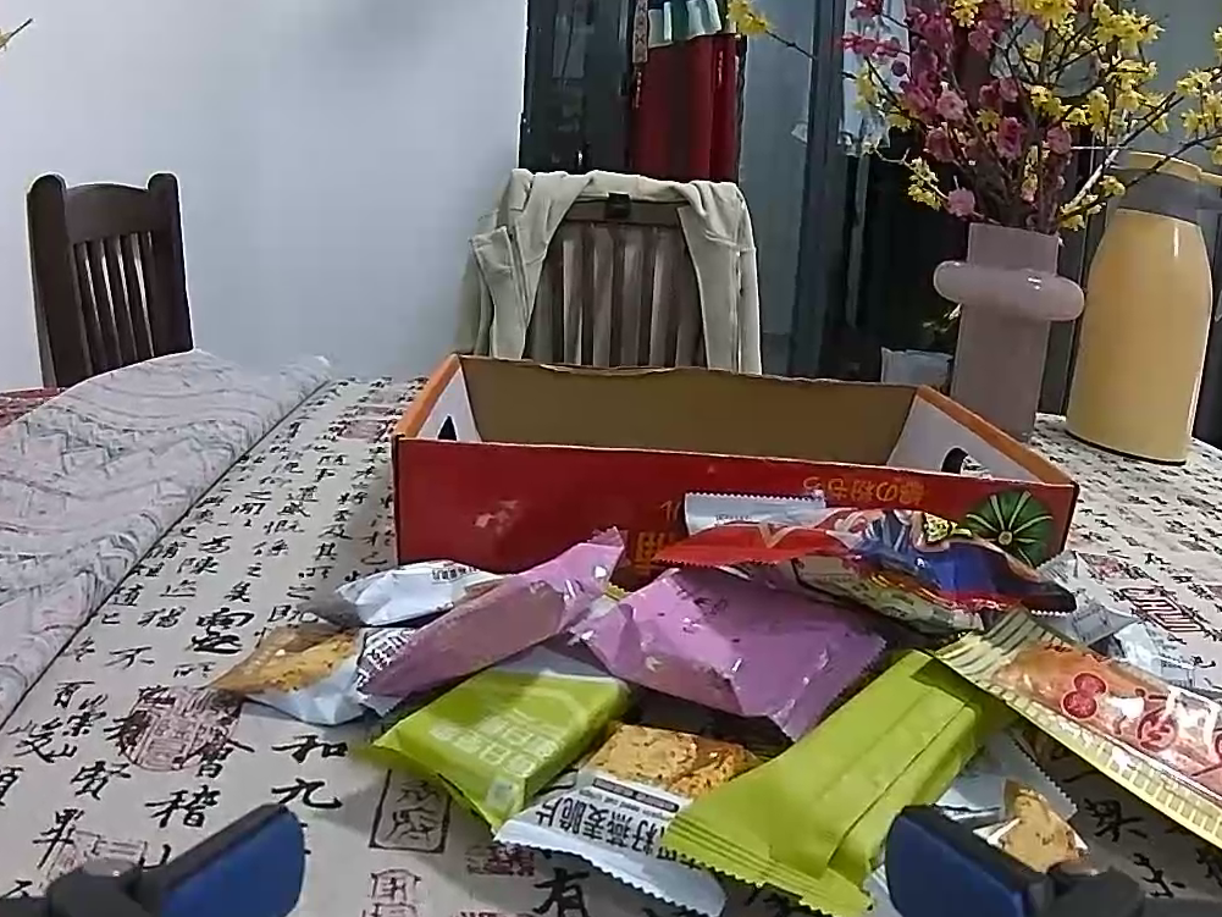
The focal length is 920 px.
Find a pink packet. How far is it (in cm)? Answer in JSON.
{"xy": [520, 612], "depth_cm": 28.7}
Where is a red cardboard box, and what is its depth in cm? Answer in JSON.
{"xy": [513, 458], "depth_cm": 38.7}
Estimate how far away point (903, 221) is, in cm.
308.5
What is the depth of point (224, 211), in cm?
146.7
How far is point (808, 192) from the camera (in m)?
2.189
